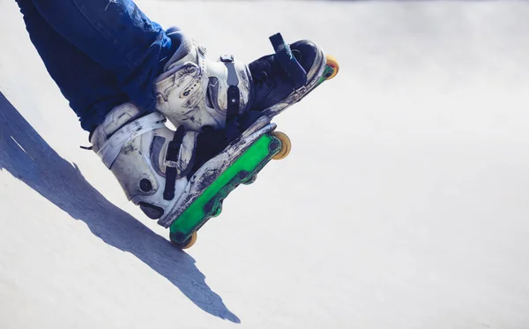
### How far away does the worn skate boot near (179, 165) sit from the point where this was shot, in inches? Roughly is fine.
roughly 62 in

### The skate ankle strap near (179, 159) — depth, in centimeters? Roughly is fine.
roughly 158 cm

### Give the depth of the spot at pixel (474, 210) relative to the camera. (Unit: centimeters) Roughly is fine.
roughly 211 cm

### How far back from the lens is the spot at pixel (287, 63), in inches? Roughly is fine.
roughly 66 in

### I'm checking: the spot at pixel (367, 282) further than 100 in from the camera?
no

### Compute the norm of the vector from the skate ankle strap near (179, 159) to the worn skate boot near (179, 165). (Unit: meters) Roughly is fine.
roughly 0.01 m

